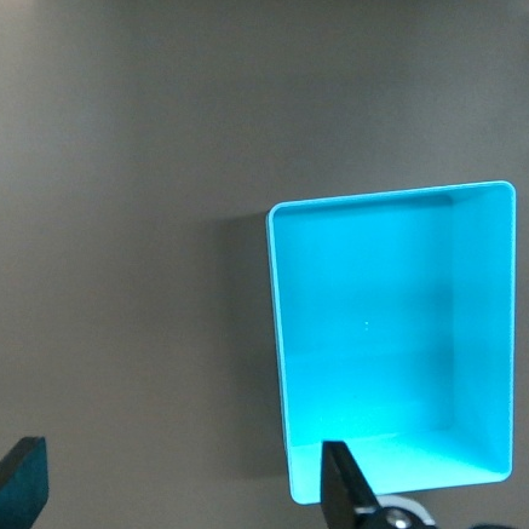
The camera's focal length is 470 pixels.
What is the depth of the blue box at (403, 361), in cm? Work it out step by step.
Actual size ≈ 32.0 cm
Edges: (389, 192), (414, 489)
Size in the image = √((414 - 389)² + (489 - 192)²) = 298 px
Depth = focal length × actual size / size in the image = 470 × 32.0 / 298 = 50.5 cm
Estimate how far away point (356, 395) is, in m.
0.57
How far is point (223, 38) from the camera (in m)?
0.50
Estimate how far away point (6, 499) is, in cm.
12.2
